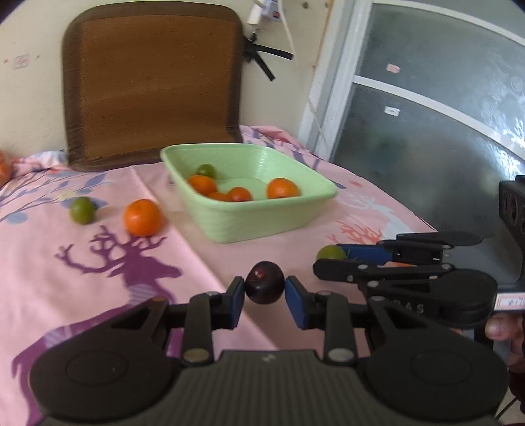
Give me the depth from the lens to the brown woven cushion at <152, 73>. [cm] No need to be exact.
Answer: About 35 centimeters from the camera.
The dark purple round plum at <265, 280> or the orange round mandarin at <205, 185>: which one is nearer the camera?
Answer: It looks like the dark purple round plum is nearer.
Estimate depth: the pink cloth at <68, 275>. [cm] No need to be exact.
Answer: I'd estimate 14 centimeters.
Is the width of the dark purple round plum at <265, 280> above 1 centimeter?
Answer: Yep.
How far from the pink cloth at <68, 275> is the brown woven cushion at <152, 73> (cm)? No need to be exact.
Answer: I get 39 centimeters.
